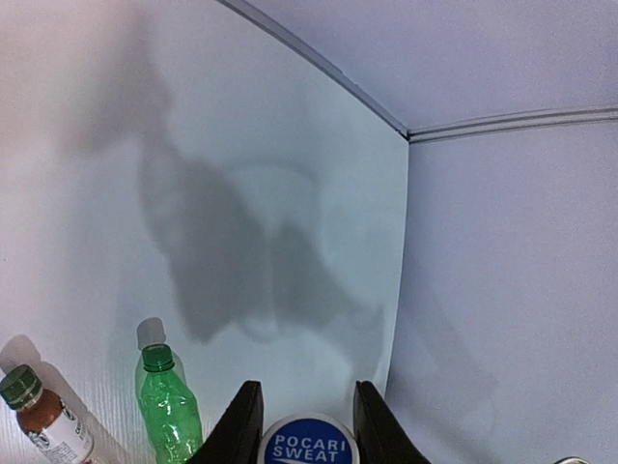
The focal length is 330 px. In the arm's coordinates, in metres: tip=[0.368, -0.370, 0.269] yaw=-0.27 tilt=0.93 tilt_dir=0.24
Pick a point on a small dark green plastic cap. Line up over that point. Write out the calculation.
Small dark green plastic cap: pixel (157, 357)
Where the gripper would land: (95, 277)
Gap right in the image ≈ 0.043 m
Gap up in the image ≈ -0.075 m
Image right, in the arm's axes = (cos(yaw), sin(yaw)) = (cos(-0.27), sin(-0.27)) = (0.964, -0.267)
Image up, in the arm's axes = (-sin(yaw), cos(yaw)) = (0.267, 0.964)
Move = gap right × image right + gap up × image up = 0.043 × (0.964, -0.267) + (-0.075) × (0.267, 0.964) = (0.021, -0.084) m
Goal = tip + move = (0.368, -0.370) + (0.021, -0.084) = (0.389, -0.454) m
Length of the move = √(0.021² + (-0.084)²) = 0.087 m
Lined up already (within 0.02 m)? 0.087 ≥ 0.02, so no
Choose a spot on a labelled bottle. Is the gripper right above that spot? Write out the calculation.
Labelled bottle: pixel (52, 427)
Where the gripper would land: (95, 277)
Gap right in the image ≈ -0.075 m
Gap up in the image ≈ -0.116 m
Image right, in the arm's axes = (cos(yaw), sin(yaw)) = (cos(-0.27), sin(-0.27)) = (0.964, -0.267)
Image up, in the arm's axes = (-sin(yaw), cos(yaw)) = (0.267, 0.964)
Move = gap right × image right + gap up × image up = -0.075 × (0.964, -0.267) + (-0.116) × (0.267, 0.964) = (-0.103, -0.092) m
Goal = tip + move = (0.368, -0.370) + (-0.103, -0.092) = (0.265, -0.462) m
Length of the move = √((-0.103)² + (-0.092)²) = 0.138 m
Lined up (within 0.02 m)? 0.138 ≥ 0.02, so no
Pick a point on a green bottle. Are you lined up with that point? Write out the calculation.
Green bottle: pixel (168, 405)
Where the gripper would land: (95, 277)
Gap right in the image ≈ 0.042 m
Gap up in the image ≈ -0.125 m
Image right, in the arm's axes = (cos(yaw), sin(yaw)) = (cos(-0.27), sin(-0.27)) = (0.964, -0.267)
Image up, in the arm's axes = (-sin(yaw), cos(yaw)) = (0.267, 0.964)
Move = gap right × image right + gap up × image up = 0.042 × (0.964, -0.267) + (-0.125) × (0.267, 0.964) = (0.007, -0.132) m
Goal = tip + move = (0.368, -0.370) + (0.007, -0.132) = (0.375, -0.502) m
Length of the move = √(0.007² + (-0.132)²) = 0.132 m
Lined up (within 0.02 m)? 0.132 ≥ 0.02, so no
